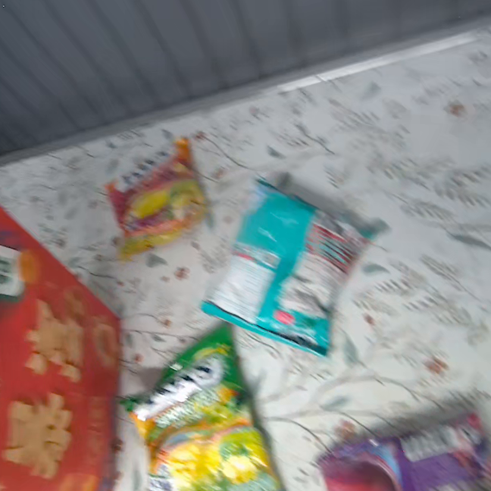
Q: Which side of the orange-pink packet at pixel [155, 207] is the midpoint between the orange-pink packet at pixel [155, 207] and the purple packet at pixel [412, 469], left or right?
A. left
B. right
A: B.
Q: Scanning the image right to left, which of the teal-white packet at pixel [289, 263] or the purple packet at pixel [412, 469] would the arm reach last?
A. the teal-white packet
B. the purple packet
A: A.
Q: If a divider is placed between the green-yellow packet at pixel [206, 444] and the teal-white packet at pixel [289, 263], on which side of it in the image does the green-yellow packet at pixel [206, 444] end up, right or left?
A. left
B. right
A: A.
